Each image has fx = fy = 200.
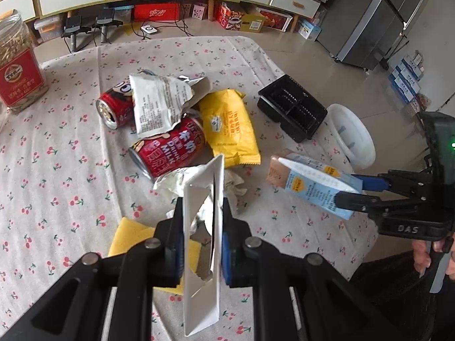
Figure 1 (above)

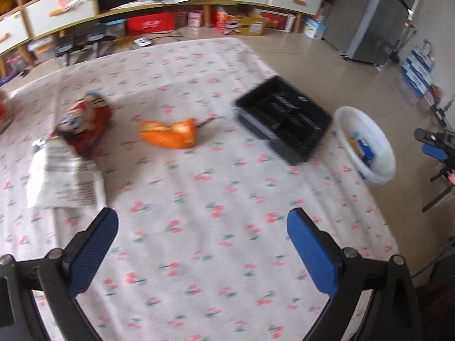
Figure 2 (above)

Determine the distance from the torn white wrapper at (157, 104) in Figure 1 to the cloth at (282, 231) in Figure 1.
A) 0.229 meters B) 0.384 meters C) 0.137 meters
A) 0.229 meters

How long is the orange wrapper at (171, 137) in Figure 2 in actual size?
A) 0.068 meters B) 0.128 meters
A) 0.068 meters

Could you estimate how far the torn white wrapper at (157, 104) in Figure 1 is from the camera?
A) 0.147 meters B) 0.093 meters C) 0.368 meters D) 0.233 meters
D) 0.233 meters

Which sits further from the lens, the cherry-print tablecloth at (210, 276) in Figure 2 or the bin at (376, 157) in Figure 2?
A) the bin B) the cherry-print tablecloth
A) the bin

